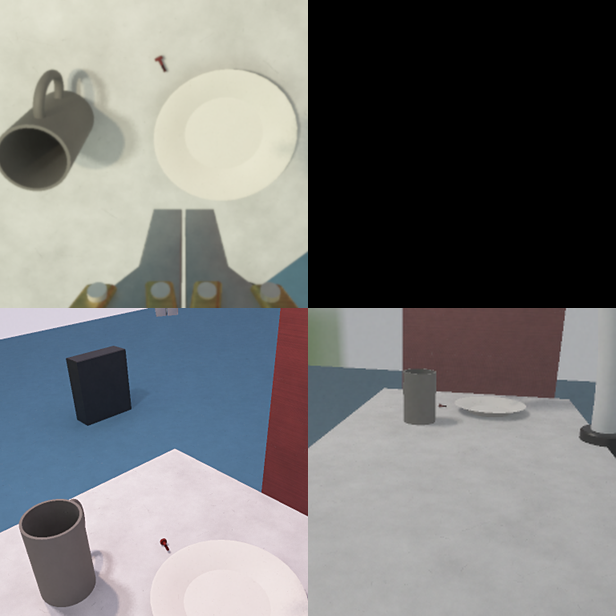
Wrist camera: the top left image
the mug @ 37,147 approach depth from the jaw tips	25 centimeters.
forward gap from fingertips along the tool axis to the plate @ 225,134	29 centimeters.
forward gap from fingertips along the tool axis to the bolt @ 160,63	28 centimeters.
L/R of the bolt @ 160,63 w.r.t. gripper	Left.
left or right from the jaws to the mug @ 37,147	Left.
the plate @ 225,134 left/right of gripper	Right.
